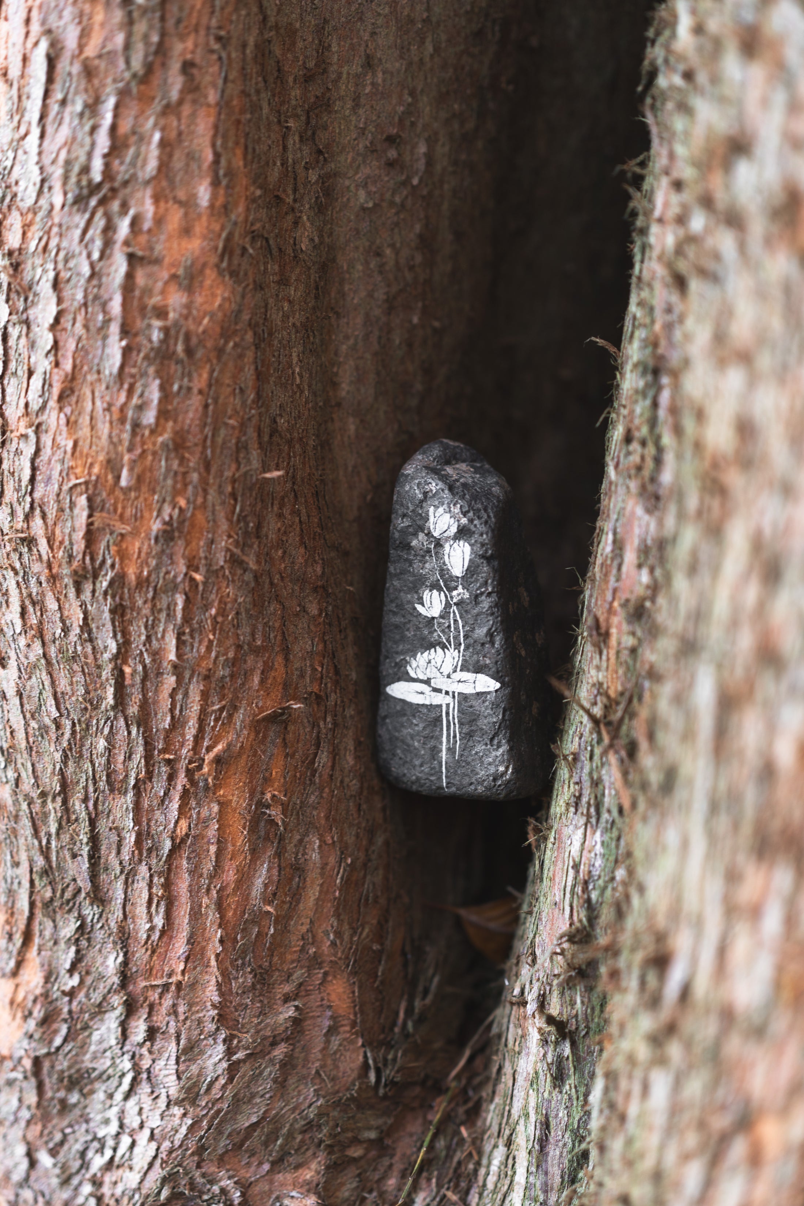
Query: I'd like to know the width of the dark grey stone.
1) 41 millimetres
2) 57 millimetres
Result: 2) 57 millimetres
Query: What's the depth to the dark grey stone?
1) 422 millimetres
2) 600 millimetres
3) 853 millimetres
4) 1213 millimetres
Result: 1) 422 millimetres
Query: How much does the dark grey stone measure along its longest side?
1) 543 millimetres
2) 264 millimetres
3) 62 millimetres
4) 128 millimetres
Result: 4) 128 millimetres
